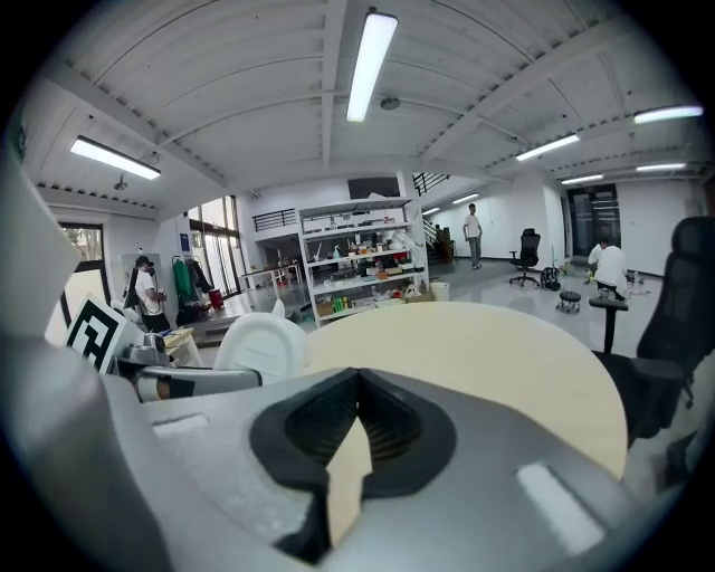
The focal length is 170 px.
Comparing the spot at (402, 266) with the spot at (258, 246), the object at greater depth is the spot at (258, 246).
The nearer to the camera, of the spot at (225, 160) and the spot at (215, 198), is the spot at (225, 160).
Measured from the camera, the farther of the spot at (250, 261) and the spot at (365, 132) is the spot at (250, 261).
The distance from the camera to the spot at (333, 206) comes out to 2.40 m.
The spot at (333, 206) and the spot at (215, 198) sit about 2.41 m from each other.
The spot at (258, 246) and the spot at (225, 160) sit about 3.51 m from each other.
